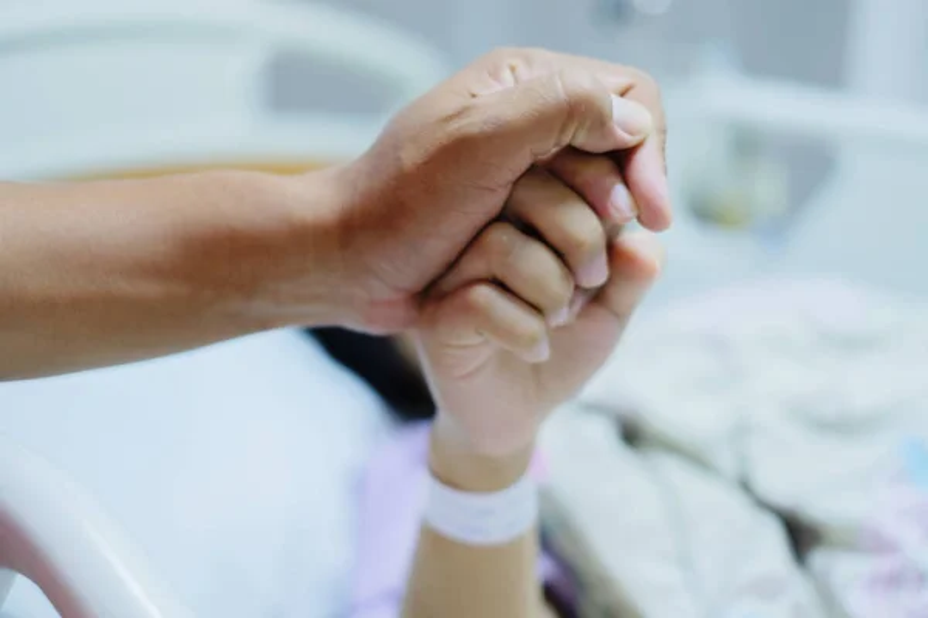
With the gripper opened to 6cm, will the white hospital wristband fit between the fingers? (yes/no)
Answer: yes
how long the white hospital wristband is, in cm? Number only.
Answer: 5.5
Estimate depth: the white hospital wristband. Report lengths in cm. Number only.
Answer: 82.7
